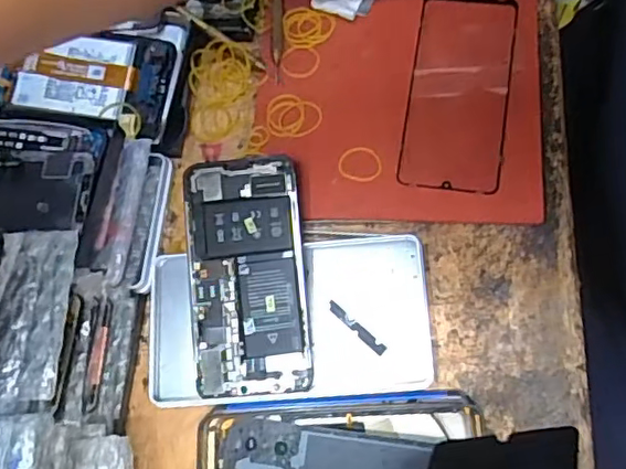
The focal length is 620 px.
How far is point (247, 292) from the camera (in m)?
0.409
